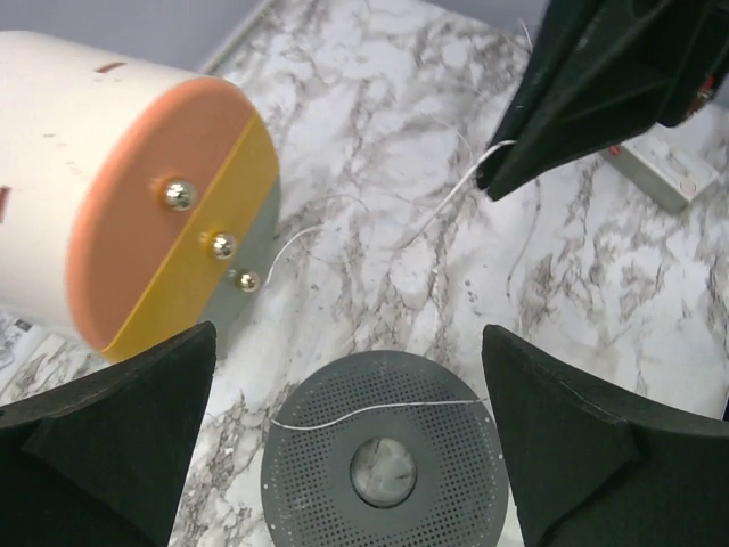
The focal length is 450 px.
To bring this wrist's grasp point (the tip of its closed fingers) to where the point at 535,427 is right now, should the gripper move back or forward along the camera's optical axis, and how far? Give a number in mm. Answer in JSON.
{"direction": "back", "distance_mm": 46}

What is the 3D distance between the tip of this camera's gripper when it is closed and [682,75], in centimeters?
16.6

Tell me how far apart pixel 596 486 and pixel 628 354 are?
440 millimetres

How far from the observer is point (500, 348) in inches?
5.09

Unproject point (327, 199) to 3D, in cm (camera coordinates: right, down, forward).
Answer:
(-4.9, -9.4, 53.3)

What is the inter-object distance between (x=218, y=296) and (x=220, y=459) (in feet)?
0.529

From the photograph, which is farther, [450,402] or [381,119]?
[381,119]

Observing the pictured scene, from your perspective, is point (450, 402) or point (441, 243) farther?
point (441, 243)

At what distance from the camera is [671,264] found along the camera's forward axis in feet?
1.590

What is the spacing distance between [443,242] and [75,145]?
35.8cm

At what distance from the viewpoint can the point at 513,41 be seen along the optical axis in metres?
0.617

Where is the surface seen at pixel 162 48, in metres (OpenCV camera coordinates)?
(-0.260, -0.291, 0.557)

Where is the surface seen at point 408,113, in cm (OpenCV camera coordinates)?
(5.2, -21.4, 57.7)

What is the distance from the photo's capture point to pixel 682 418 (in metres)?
0.073

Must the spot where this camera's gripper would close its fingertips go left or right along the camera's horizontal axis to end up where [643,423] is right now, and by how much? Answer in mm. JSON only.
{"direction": "right", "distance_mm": 50}

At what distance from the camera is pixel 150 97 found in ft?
0.897

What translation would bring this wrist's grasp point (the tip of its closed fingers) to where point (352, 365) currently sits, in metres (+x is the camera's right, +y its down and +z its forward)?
(-0.007, 0.056, 0.242)

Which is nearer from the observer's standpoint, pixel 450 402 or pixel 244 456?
pixel 450 402

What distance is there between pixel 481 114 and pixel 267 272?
1.106ft

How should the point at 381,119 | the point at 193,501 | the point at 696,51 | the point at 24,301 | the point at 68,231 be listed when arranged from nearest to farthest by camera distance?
the point at 696,51
the point at 68,231
the point at 24,301
the point at 193,501
the point at 381,119

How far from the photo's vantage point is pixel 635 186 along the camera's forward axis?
0.523 meters

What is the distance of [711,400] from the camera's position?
1.415ft

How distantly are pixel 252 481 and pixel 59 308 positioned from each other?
246 mm

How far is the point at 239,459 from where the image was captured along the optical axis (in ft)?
1.408

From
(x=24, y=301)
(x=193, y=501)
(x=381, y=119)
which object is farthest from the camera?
(x=381, y=119)

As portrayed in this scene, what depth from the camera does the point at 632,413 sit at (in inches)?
2.99

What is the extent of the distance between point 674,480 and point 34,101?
0.358 metres
